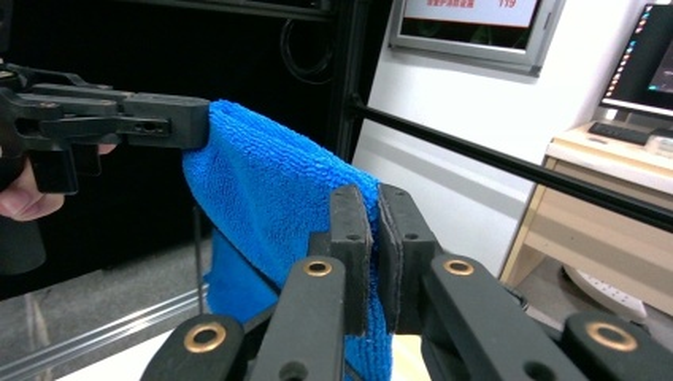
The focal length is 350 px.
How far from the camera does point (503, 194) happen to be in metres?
1.281

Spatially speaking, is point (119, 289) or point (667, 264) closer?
point (667, 264)

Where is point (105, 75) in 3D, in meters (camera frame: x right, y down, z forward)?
(-0.661, -0.330, 0.982)

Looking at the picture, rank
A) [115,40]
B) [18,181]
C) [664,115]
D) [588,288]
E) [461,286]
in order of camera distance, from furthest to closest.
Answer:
[588,288] → [664,115] → [115,40] → [18,181] → [461,286]

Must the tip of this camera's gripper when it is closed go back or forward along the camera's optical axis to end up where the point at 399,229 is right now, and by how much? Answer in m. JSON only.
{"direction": "back", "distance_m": 0.031}

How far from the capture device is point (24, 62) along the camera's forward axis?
865 mm

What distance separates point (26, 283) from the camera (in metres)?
1.138

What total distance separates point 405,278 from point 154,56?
3.926 ft

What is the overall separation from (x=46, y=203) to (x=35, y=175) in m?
0.032

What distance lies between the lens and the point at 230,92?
125.4cm

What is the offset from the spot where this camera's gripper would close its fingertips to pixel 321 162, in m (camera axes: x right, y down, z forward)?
(-0.014, -0.017, 0.019)

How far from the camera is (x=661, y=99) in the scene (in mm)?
1206

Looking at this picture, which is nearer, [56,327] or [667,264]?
[667,264]

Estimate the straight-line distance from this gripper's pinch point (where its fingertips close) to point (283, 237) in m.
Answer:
0.054

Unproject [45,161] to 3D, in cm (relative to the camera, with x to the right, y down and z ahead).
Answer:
(-14.0, -1.4, 16.5)

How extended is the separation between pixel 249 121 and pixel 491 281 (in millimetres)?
142

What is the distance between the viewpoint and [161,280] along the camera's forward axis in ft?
4.582

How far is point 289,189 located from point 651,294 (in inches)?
54.22

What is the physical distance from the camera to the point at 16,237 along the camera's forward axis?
0.658 feet

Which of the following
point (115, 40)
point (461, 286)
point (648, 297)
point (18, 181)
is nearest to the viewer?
point (461, 286)

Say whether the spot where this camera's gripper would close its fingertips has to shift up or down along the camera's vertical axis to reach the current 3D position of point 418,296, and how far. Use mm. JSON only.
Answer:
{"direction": "down", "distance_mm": 17}

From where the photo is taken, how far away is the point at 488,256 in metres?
1.385

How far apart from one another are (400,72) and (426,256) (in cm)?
151.2

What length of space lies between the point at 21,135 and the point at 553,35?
1278 mm

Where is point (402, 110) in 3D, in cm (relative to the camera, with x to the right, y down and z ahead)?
(29.0, -34.9, 150.3)

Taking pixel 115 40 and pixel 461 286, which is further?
pixel 115 40

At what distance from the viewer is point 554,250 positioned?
1.224 meters
